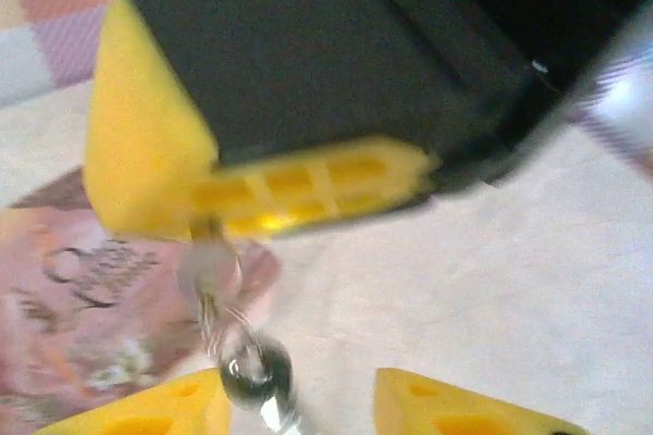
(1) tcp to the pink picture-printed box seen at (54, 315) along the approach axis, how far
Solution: Something like 152 mm.
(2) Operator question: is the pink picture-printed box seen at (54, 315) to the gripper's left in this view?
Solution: yes
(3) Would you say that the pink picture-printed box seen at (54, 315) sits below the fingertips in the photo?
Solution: No.
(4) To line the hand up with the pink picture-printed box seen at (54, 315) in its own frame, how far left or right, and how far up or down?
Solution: Go 156 mm left and 96 mm down.
